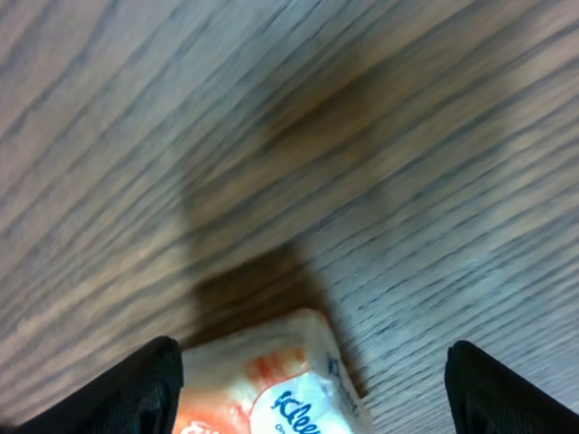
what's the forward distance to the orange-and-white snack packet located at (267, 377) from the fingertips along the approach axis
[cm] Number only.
1.1

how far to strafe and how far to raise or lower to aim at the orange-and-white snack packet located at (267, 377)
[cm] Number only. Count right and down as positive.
[-1.4, 1.9]

